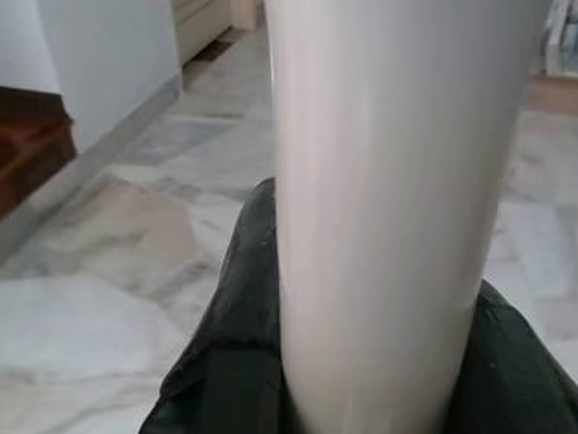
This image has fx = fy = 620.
distance from camera to the point at (361,422) ... 68mm.
distance from camera to the point at (307,345) ... 64mm.
distance from camera to the point at (505,132) ... 66mm.
